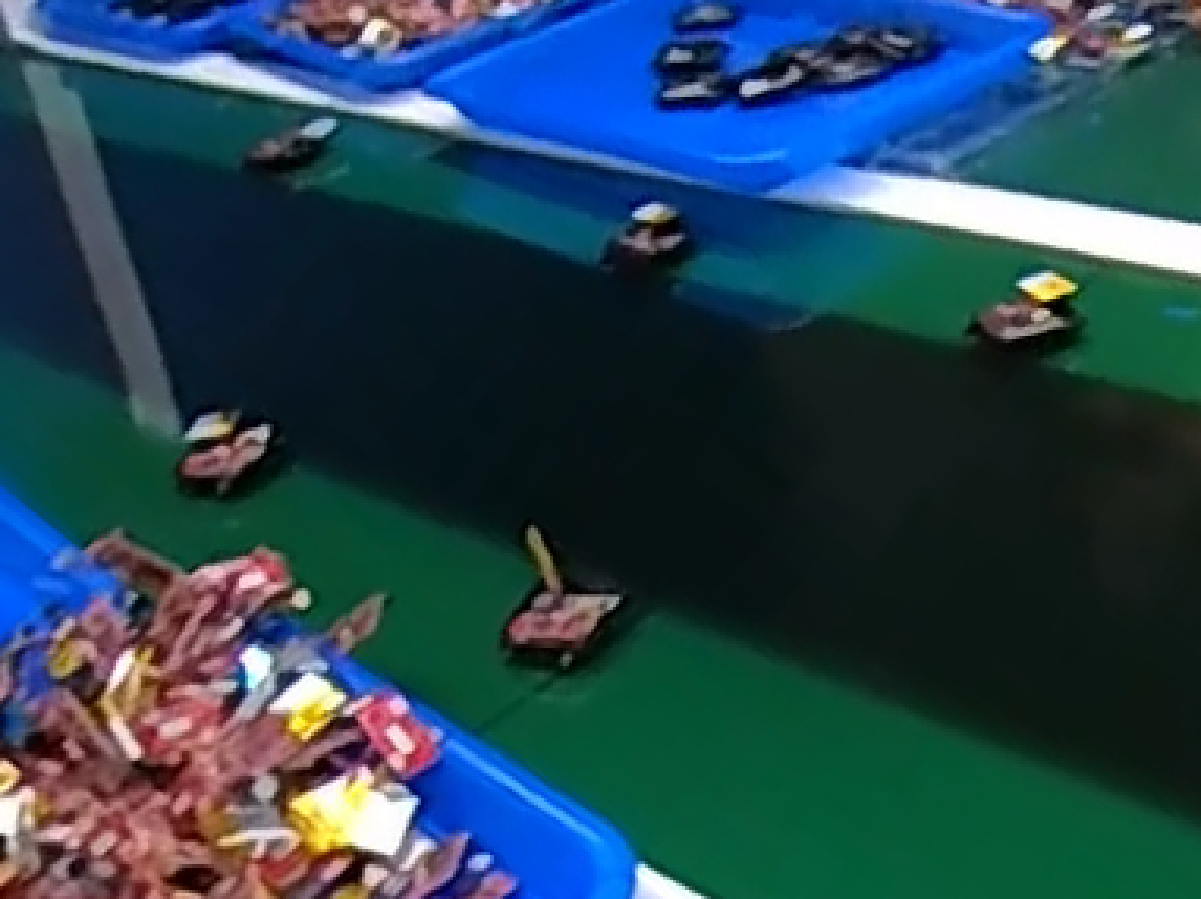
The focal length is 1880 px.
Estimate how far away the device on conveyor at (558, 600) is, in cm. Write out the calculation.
Opposite edges: (540, 527), (512, 661)
True size ≈ 4.9 cm
Size in the image = sqrt((540 - 512)^2 + (661 - 527)^2) = 137 px
Distance from the camera = focal length * true size / size in the image = 1880 * 4.9 / 137 = 67.2 cm
